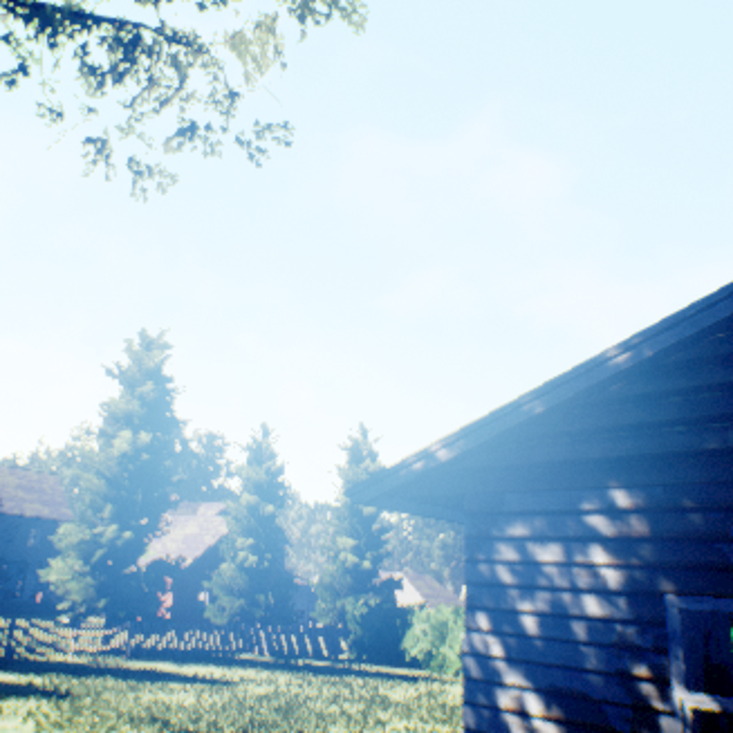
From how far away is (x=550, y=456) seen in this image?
25.1ft

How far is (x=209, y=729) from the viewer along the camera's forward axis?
620 inches

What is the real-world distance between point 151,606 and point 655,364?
1140 inches

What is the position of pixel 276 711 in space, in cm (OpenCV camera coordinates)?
(-241, 891, 1880)

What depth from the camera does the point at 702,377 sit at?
6.83 m

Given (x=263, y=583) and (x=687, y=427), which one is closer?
(x=687, y=427)

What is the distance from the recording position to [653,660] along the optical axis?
6.54 m

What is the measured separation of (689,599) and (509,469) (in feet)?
6.80

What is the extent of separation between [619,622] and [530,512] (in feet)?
4.26

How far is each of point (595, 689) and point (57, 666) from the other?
22.1 m

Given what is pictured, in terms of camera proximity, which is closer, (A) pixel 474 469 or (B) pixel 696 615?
(A) pixel 474 469

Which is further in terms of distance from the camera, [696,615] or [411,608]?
[411,608]

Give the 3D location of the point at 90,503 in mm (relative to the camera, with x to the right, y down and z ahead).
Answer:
(-11930, 5865, 29983)

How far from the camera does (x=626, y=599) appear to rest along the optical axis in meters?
6.80

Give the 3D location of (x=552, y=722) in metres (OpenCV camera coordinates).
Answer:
(1.67, 3.27, 6.97)

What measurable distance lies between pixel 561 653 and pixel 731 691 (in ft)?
22.8

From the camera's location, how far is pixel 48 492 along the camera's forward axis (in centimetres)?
6319

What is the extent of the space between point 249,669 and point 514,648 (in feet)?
74.9

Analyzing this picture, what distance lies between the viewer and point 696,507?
6.60 meters

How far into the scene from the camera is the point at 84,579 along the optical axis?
2879cm

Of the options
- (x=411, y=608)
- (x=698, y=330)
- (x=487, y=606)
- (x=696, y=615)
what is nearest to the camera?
(x=698, y=330)

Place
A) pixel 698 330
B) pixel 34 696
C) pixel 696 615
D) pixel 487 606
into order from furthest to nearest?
1. pixel 34 696
2. pixel 696 615
3. pixel 487 606
4. pixel 698 330

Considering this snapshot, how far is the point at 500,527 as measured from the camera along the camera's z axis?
781cm
